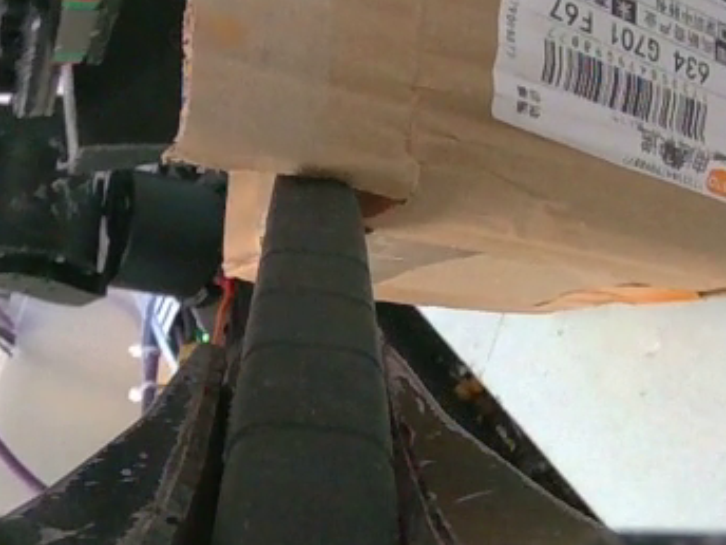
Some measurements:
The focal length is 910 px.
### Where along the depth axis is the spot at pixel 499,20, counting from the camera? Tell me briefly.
Relative to the camera, the spot at pixel 499,20 sits at a depth of 20 cm.

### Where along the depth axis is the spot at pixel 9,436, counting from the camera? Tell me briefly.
Relative to the camera, the spot at pixel 9,436 sits at a depth of 74 cm.

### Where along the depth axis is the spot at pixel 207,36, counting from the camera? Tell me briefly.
Relative to the camera, the spot at pixel 207,36 sits at a depth of 17 cm.

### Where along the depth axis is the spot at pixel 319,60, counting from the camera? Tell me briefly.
Relative to the camera, the spot at pixel 319,60 sits at a depth of 18 cm.

